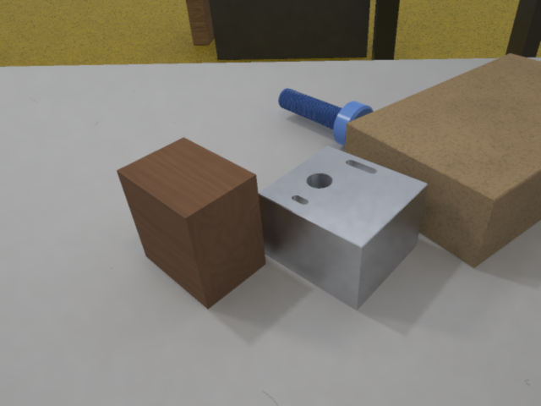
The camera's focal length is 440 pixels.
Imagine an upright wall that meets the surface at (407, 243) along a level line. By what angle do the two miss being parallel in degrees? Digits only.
0

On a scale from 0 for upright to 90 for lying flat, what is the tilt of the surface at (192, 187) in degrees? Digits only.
90

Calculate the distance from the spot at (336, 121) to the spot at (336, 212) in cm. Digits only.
14.3

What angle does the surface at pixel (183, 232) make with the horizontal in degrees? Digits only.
90

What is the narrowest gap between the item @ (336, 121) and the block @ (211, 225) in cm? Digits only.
13.0

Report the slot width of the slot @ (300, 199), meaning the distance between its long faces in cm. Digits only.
0.5

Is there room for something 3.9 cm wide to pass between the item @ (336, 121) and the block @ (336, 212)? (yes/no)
Yes

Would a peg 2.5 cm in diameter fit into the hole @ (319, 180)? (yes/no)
No

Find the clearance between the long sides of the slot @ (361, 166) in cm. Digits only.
0.6

